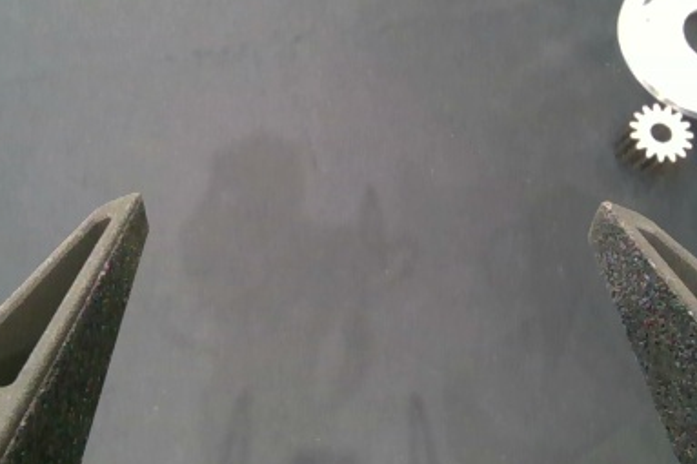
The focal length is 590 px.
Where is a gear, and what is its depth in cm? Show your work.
Location: (657, 137)
Opposite edges: (641, 168), (674, 112)
Size in pixels = √((674 - 641)² + (168 - 112)²) = 65 px
True size ≈ 4.3 cm
Distance = focal length · true size / size in pixels = 590 · 4.3 / 65 = 39.0 cm
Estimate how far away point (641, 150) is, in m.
0.395
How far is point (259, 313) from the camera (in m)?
0.379
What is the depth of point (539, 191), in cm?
40.7
